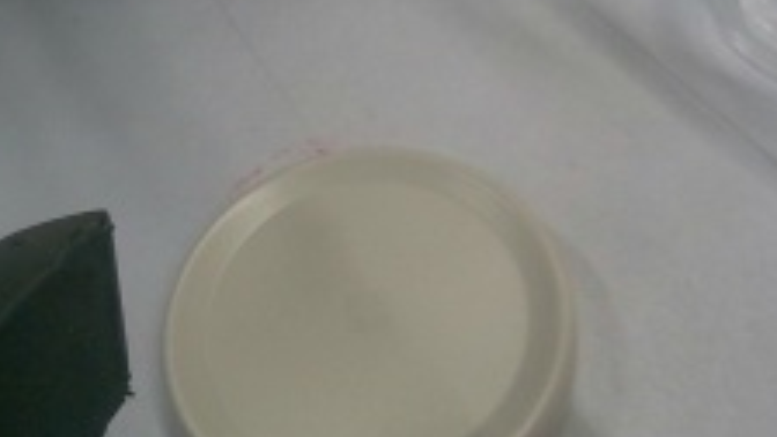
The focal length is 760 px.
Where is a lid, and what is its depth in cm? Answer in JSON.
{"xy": [369, 341], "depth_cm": 14.4}
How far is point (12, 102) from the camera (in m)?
0.215
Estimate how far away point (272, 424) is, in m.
0.135
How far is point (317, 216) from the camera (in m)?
0.162
